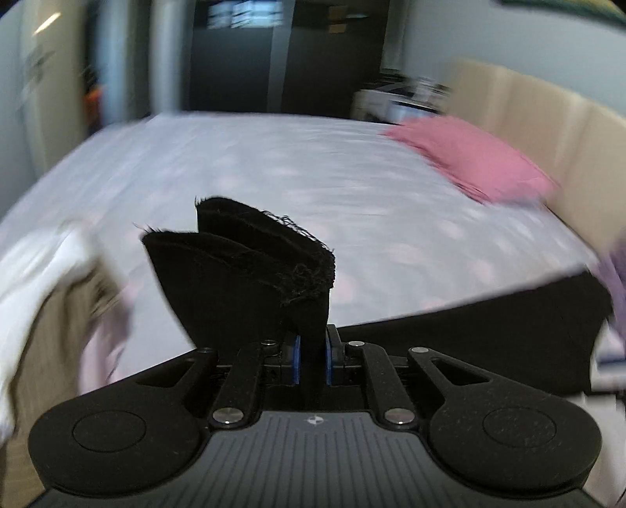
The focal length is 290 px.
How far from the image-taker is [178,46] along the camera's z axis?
1540 mm

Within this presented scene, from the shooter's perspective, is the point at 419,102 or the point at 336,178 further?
the point at 419,102

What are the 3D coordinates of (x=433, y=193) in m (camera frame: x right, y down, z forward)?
(0.338, -0.191, 0.778)

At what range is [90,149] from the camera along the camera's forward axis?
32.98 inches

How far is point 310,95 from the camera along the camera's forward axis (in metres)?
2.022

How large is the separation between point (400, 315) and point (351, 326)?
0.270 ft

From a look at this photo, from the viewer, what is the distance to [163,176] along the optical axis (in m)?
0.663

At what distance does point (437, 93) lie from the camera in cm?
153.6

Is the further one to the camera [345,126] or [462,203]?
[345,126]

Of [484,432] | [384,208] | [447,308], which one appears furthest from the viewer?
[384,208]

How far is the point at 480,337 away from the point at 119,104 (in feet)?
11.987

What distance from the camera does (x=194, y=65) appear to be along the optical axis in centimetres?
169.3

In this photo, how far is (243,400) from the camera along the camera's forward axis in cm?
6.5

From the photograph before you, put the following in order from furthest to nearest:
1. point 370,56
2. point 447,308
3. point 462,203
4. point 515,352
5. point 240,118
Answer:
point 370,56 → point 240,118 → point 462,203 → point 447,308 → point 515,352

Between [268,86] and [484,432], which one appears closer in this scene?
[484,432]

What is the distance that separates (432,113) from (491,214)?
112.1 cm

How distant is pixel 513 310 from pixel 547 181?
2.405ft

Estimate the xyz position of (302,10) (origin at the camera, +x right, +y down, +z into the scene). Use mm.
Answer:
(-99, -1864, 1585)

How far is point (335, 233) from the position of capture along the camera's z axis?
0.547 metres

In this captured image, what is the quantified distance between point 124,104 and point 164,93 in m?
1.346

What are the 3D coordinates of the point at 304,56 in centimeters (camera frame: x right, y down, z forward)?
(-8.8, -154.0, 181.8)

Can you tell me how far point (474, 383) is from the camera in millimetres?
72

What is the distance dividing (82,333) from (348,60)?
2.379 m
